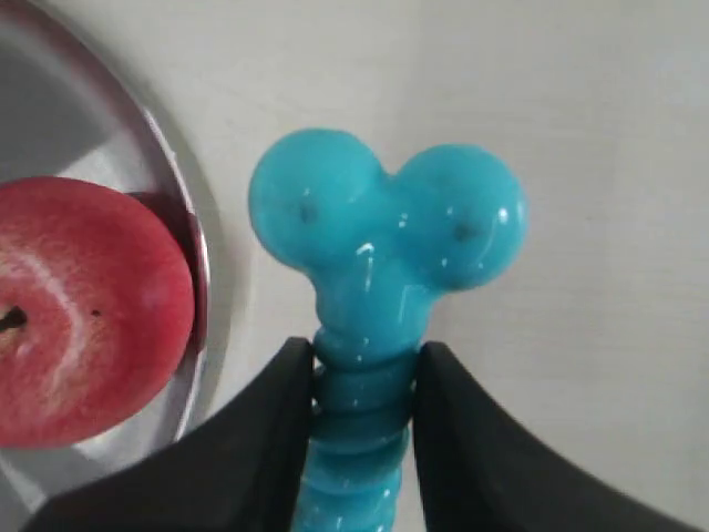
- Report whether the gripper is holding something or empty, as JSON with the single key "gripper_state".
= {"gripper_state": "holding something"}
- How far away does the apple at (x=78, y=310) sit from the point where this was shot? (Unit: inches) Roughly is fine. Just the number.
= 6
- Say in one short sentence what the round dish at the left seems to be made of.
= It seems to be made of shiny metal.
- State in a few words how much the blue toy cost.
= Can't tell from the photo.
